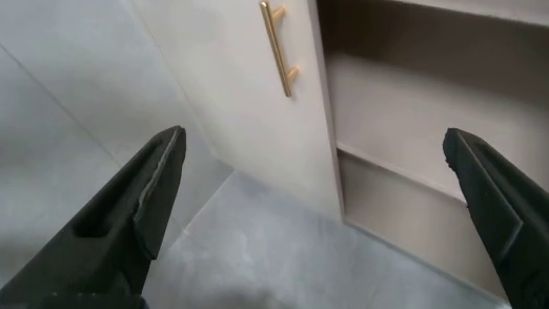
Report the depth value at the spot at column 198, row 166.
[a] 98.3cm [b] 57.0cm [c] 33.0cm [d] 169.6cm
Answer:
a
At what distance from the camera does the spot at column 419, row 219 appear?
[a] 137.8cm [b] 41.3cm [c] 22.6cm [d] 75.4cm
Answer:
d
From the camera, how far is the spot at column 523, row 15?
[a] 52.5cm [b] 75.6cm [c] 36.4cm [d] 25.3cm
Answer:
d
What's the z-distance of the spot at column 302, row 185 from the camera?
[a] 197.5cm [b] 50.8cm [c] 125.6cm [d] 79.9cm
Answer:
d
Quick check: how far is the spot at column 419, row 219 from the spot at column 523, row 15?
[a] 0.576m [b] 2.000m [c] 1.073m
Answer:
a
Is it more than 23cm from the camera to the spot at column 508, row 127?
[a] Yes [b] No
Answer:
a
